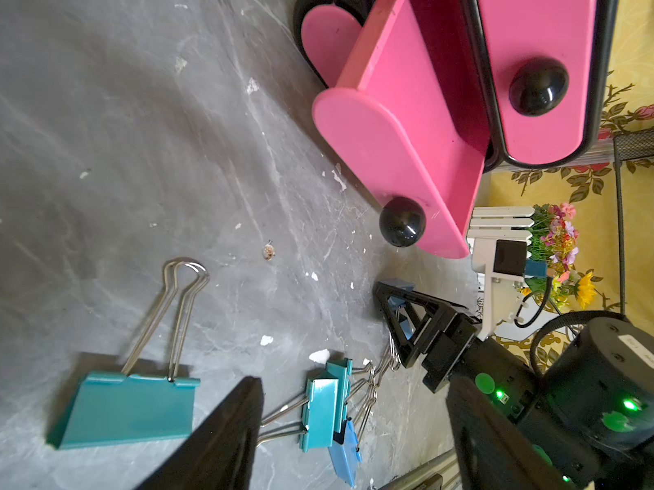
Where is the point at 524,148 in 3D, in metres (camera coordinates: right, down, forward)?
(0.163, -0.075, 0.210)

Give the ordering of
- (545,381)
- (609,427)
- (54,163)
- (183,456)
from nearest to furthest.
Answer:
(183,456)
(54,163)
(609,427)
(545,381)

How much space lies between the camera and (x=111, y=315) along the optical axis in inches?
5.41

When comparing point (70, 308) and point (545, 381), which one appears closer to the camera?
point (70, 308)

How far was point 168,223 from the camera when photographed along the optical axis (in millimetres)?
153

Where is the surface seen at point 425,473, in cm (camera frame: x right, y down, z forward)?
(15.7, 33.9, 42.8)

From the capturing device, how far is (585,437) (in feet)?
0.569

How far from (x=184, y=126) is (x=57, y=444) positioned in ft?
0.461

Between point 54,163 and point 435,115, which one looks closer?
point 54,163

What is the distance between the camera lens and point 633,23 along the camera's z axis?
422mm

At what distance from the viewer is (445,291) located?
0.488m

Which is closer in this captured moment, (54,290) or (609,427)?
(54,290)

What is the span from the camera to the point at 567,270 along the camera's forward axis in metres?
0.504

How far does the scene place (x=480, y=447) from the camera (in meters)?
0.067

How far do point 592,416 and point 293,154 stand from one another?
26.2cm

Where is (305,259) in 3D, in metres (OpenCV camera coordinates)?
(-0.017, 0.010, 0.226)

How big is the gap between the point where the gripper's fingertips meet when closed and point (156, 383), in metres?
0.105

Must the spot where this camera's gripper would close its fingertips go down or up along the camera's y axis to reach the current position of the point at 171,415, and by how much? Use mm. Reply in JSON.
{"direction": "down", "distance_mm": 30}

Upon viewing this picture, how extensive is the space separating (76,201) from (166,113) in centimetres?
5.7

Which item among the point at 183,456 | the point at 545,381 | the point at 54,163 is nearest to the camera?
the point at 183,456

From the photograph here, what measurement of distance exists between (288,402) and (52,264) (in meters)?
0.168

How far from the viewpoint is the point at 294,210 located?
216mm

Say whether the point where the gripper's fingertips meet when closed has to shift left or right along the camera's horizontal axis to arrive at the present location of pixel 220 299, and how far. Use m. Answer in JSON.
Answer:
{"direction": "left", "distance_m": 0.073}

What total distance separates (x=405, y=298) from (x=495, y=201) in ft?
2.291

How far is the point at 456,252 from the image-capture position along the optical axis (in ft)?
0.715

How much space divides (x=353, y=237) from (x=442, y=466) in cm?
48.5

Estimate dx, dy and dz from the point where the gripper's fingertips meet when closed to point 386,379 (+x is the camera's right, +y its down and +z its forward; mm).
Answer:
(66, 107, 240)
